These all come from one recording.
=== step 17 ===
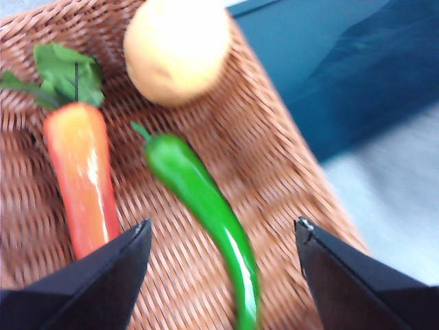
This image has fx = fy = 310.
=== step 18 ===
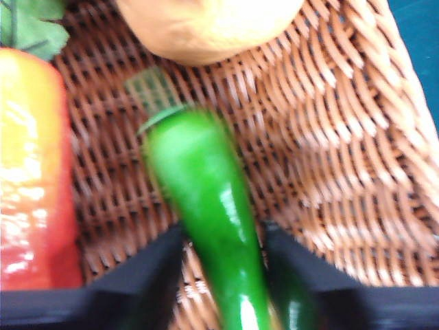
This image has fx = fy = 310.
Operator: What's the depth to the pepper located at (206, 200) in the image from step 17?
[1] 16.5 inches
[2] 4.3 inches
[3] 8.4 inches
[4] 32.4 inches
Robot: 3
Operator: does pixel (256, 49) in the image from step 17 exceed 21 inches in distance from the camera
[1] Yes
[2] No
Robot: 2
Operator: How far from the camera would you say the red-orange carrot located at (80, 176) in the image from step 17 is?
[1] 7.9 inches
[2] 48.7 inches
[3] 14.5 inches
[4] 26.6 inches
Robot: 1
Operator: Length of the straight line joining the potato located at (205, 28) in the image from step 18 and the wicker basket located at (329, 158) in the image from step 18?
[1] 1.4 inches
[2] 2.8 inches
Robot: 2
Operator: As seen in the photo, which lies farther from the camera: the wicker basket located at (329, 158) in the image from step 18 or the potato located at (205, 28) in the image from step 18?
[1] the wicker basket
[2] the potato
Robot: 1
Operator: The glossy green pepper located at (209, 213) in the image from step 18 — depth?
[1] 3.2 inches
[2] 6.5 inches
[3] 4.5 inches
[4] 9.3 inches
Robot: 3
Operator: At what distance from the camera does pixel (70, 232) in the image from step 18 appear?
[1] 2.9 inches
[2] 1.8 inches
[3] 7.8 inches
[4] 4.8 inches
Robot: 4
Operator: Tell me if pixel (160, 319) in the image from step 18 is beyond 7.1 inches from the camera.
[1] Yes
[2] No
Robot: 2
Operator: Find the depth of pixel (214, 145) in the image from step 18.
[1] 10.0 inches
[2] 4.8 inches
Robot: 2
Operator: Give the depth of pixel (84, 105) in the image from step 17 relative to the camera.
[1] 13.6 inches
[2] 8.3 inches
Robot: 2
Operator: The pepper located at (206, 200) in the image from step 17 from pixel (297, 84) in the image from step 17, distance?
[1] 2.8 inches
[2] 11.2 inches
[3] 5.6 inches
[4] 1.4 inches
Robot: 3
